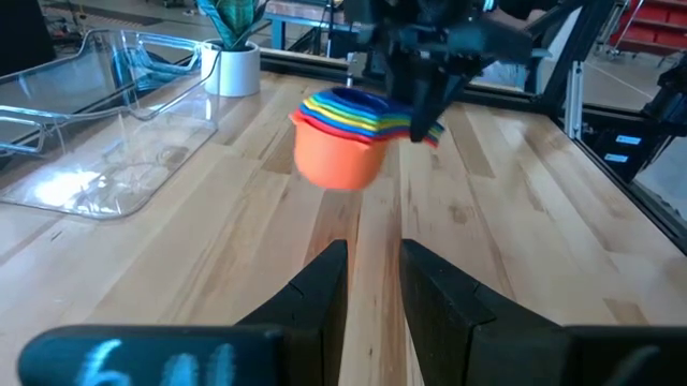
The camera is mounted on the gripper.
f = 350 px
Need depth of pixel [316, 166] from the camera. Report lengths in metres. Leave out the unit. 0.299
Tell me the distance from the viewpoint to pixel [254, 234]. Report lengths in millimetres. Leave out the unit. 326
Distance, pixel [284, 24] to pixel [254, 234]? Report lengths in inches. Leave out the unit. 67.3
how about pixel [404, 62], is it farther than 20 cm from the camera yes
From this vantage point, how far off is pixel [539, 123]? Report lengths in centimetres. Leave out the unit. 67.7
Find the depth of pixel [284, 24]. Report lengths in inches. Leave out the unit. 69.1
